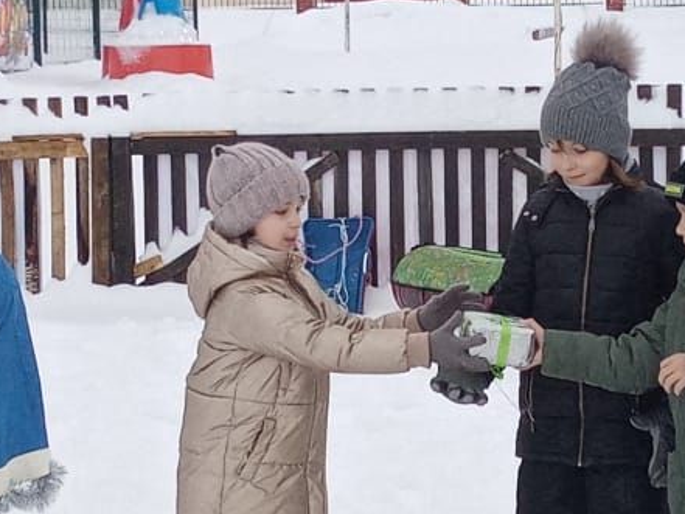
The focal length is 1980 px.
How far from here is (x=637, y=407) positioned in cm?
470

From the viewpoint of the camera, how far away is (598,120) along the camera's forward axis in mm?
4739

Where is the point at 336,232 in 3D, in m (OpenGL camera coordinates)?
(-0.03, 0.14, -11.03)

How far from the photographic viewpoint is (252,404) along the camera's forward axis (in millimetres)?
4756

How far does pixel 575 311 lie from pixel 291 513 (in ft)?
2.74

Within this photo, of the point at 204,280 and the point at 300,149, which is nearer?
the point at 204,280

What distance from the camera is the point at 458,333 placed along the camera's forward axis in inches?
178

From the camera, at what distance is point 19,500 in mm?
5964

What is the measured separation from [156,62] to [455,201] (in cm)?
1437

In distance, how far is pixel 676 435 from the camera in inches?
180

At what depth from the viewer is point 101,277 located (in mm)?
11712

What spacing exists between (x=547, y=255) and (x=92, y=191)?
711cm

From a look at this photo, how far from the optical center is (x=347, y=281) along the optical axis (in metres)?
11.1

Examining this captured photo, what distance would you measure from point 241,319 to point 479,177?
272 inches

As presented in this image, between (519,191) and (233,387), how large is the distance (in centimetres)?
691

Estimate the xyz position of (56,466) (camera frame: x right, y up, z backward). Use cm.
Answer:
(-88, -65, -618)

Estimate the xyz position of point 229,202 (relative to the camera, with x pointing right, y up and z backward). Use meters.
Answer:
(-0.27, 0.13, -4.77)

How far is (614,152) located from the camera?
15.6 ft

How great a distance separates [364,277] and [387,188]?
1.98 ft
